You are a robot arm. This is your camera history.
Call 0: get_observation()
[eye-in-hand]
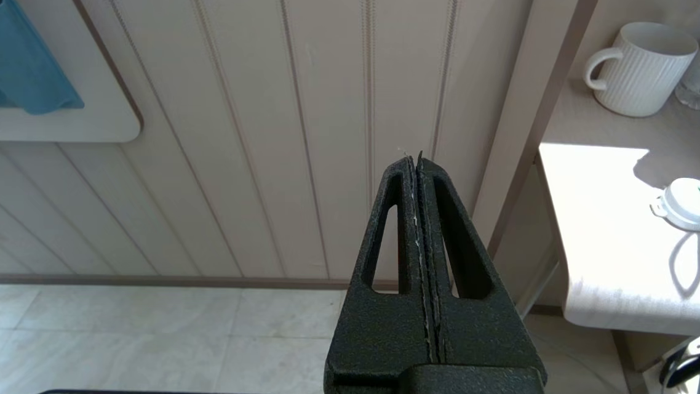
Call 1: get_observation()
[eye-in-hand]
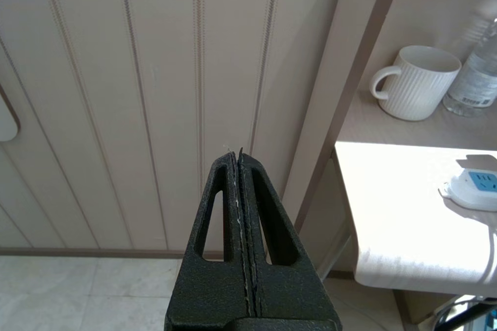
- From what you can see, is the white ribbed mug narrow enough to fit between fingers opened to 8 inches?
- yes
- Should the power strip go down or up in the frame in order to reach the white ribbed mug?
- up
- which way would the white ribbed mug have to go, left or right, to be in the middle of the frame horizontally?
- left
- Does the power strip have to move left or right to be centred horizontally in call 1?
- left
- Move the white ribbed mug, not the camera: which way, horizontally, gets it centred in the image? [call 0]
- left
